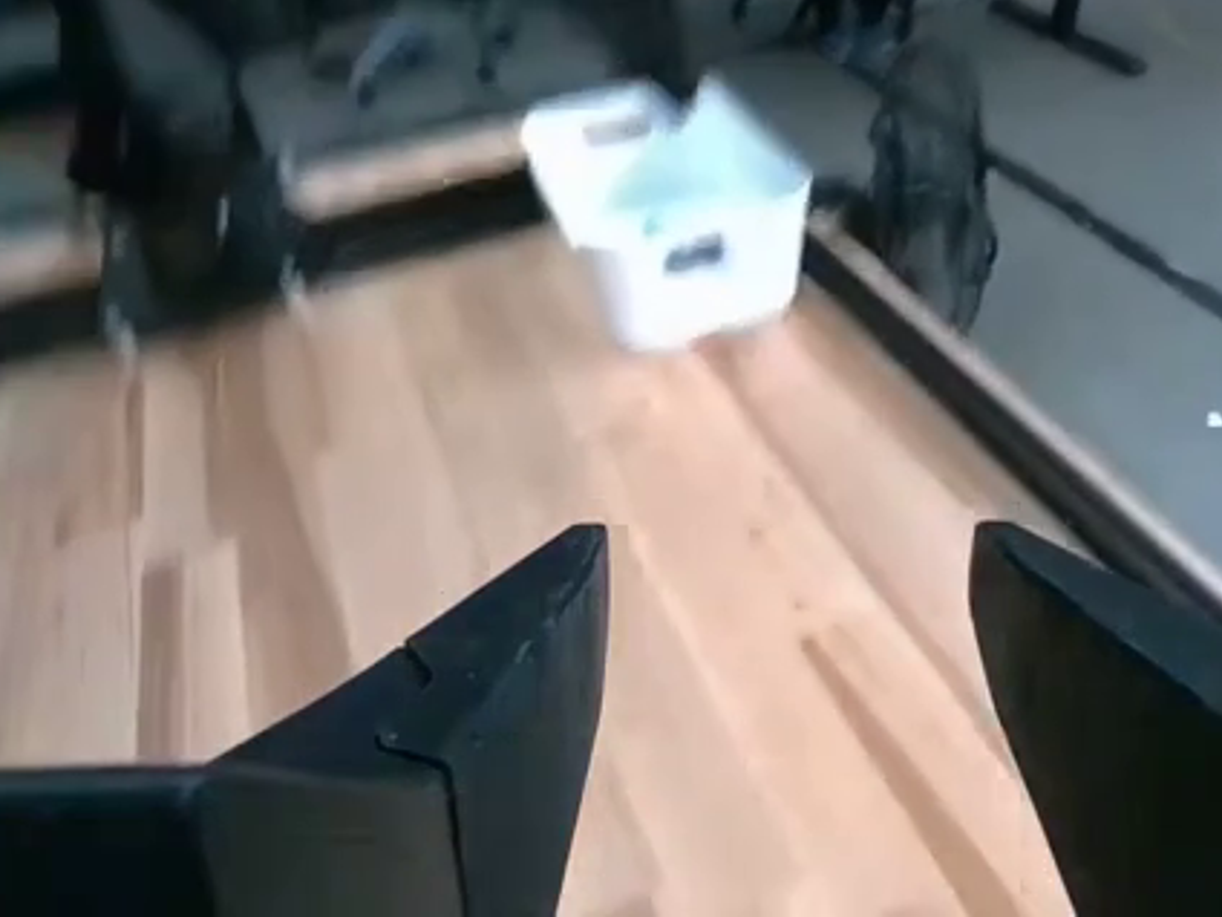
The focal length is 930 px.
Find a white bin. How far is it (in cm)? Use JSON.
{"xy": [612, 142], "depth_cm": 68.7}
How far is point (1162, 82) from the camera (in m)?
2.887
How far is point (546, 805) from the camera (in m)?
0.080
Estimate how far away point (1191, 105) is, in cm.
275.4
